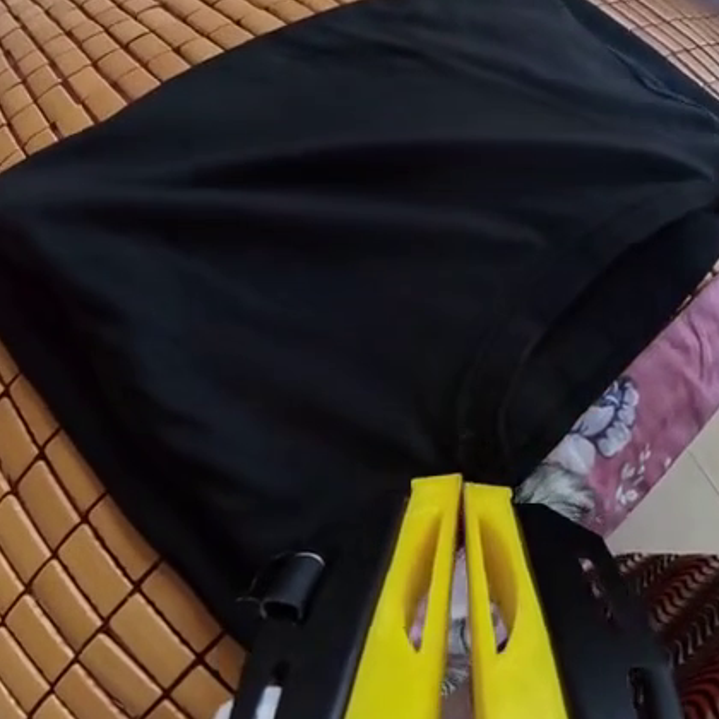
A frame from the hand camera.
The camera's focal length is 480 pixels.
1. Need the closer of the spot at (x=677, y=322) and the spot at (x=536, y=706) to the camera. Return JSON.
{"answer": "spot at (x=536, y=706)"}
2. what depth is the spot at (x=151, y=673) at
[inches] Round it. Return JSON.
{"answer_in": 8}
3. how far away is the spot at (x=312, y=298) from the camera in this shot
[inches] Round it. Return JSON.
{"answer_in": 10}
